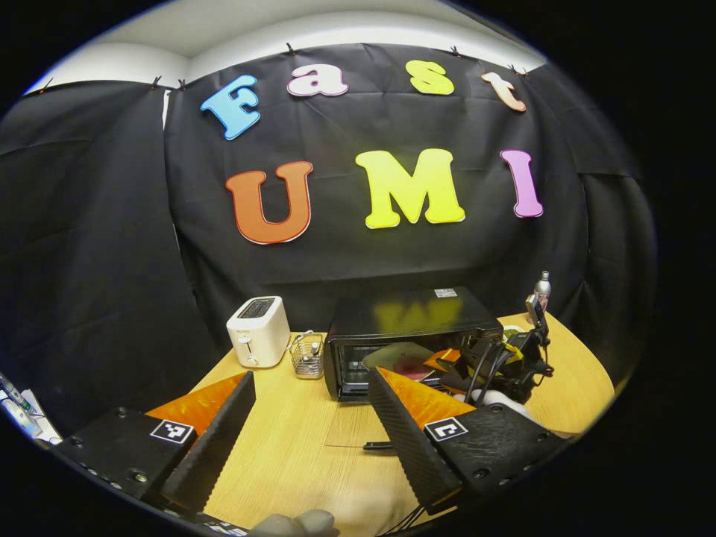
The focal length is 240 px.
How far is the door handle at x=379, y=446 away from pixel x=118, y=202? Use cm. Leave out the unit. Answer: 92.5
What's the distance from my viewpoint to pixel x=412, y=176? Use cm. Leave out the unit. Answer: 69.7
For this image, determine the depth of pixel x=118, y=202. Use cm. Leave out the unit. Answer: 40.1
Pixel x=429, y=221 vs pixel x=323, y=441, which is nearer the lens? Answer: pixel x=323, y=441
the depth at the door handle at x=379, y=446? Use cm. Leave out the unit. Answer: 27.9
